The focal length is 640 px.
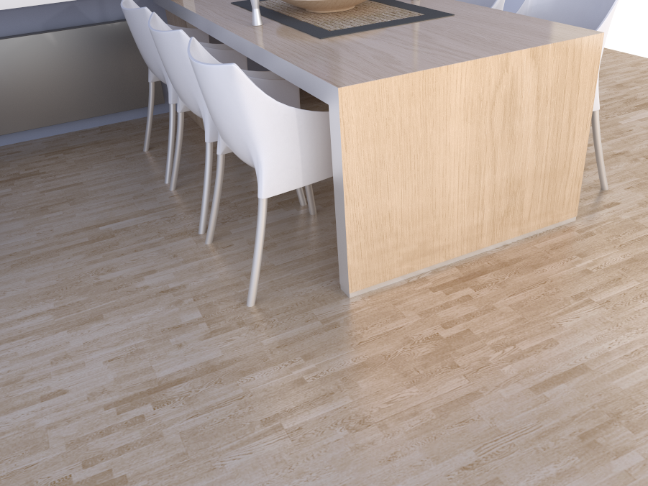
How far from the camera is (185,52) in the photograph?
2287mm

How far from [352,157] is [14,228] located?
165 centimetres

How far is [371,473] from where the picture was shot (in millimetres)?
1518

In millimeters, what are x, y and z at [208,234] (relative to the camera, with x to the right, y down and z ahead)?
(-449, -32, 2489)

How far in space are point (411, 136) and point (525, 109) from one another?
45 cm

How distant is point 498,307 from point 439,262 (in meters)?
0.29

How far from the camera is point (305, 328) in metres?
2.01

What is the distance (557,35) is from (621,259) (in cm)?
80

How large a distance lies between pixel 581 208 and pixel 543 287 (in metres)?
0.62

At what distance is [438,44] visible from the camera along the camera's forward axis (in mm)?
2123

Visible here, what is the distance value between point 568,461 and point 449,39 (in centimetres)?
138

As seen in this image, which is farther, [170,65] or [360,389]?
[170,65]

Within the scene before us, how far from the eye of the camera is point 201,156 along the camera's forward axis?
3.30m

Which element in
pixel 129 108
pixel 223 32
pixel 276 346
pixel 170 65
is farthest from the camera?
pixel 129 108

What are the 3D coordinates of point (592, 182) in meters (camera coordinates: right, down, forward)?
(1.17, -0.26, 2.75)

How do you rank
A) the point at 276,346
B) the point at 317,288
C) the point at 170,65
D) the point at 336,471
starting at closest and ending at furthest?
the point at 336,471 < the point at 276,346 < the point at 317,288 < the point at 170,65

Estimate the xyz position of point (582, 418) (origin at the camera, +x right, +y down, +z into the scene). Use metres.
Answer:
(0.66, 0.45, 1.62)

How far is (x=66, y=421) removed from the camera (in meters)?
1.73

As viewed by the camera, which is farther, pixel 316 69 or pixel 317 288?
pixel 317 288

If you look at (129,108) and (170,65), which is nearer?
(170,65)

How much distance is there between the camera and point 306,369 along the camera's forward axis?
185cm

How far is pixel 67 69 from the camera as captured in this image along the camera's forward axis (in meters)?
3.53

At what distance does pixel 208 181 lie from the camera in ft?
8.24
